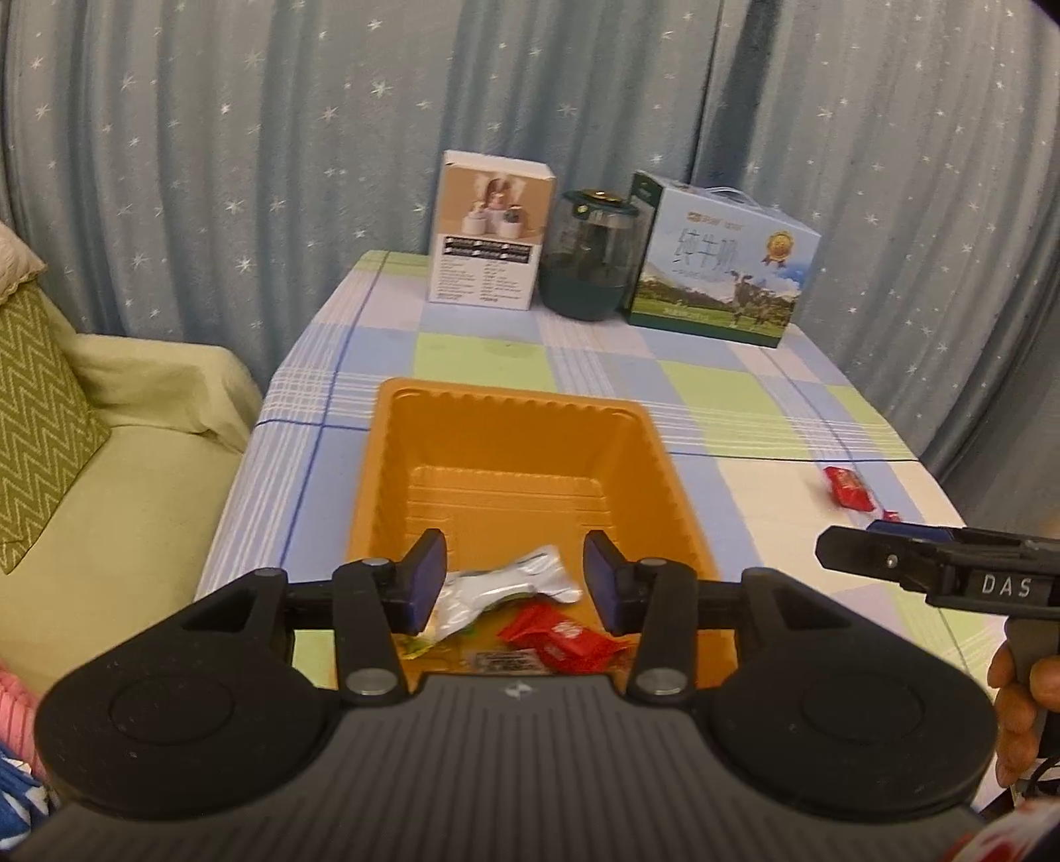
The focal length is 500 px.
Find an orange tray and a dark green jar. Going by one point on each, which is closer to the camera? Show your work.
Orange tray: pixel (509, 471), depth: about 40.6 cm
Dark green jar: pixel (587, 261), depth: about 60.6 cm
Compare the depths: 40.6 < 60.6
Answer: orange tray
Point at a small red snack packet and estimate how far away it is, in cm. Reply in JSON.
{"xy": [561, 642], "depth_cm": 26.1}
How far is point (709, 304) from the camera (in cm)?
66.8
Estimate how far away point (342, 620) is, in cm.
7.5
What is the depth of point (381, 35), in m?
0.571
